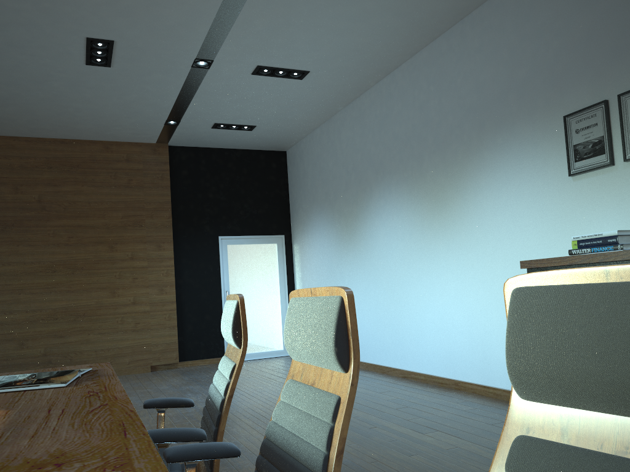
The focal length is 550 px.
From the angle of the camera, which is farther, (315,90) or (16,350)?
(16,350)

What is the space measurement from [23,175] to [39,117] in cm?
116

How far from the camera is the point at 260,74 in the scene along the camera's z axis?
253 inches

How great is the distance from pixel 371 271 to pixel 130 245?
399cm

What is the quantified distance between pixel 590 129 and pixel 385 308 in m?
3.49

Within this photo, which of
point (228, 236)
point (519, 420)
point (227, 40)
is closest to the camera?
point (519, 420)

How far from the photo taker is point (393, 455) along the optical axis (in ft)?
11.8

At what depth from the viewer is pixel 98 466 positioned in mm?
1069

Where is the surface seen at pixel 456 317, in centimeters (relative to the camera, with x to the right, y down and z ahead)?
(147, 58, 566)

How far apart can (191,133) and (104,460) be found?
799 centimetres

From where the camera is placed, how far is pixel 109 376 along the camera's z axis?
240 centimetres

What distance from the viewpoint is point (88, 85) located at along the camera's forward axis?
254 inches

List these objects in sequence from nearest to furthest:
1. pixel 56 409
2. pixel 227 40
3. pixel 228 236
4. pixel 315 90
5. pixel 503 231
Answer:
1. pixel 56 409
2. pixel 503 231
3. pixel 227 40
4. pixel 315 90
5. pixel 228 236

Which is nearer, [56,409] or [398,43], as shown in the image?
[56,409]

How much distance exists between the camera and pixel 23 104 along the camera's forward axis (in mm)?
6917

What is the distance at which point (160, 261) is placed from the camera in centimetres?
886

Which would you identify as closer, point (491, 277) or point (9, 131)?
point (491, 277)

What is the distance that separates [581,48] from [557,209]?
1236mm

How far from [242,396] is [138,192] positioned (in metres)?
4.29

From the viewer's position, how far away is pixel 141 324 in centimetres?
866

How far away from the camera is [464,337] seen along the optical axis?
5.55 meters

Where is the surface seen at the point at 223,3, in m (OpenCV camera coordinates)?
(-0.82, -2.29, 4.85)

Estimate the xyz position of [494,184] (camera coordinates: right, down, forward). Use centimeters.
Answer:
(168, -71, 507)
